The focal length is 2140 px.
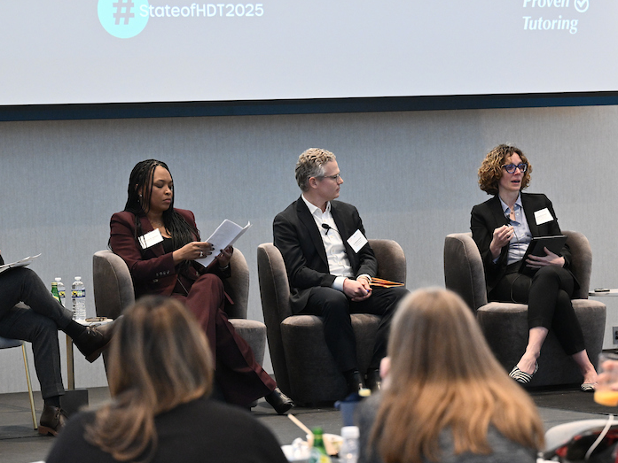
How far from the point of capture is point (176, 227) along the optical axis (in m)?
9.87

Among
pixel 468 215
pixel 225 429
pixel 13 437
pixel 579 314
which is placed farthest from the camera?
pixel 468 215

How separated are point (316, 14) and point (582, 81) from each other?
5.95ft

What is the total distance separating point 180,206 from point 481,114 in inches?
82.4

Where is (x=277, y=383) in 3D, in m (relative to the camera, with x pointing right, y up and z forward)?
(-0.15, -0.75, 10.57)

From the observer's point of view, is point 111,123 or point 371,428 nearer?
point 371,428

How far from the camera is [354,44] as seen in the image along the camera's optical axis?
11.8m

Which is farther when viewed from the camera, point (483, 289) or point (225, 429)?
point (483, 289)

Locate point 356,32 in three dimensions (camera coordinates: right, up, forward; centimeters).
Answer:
(26, 110, 1184)

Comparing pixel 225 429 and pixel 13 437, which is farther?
pixel 13 437

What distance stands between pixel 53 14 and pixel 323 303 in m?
2.29

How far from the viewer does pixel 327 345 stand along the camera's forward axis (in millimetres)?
9898

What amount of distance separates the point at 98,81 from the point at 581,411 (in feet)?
11.4

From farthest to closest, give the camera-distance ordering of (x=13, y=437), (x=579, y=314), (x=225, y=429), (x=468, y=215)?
(x=468, y=215) > (x=579, y=314) > (x=13, y=437) > (x=225, y=429)

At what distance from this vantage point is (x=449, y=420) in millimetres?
3701

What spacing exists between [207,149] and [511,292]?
2423mm

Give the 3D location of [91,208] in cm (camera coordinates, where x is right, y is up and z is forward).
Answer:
(-119, 13, 1181)

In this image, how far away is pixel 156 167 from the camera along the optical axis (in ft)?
32.0

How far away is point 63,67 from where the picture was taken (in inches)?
434

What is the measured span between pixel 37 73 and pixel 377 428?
24.4 feet

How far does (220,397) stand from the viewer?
9571 millimetres

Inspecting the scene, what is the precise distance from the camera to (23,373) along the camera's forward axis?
11.7 m

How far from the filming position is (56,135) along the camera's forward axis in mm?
11658
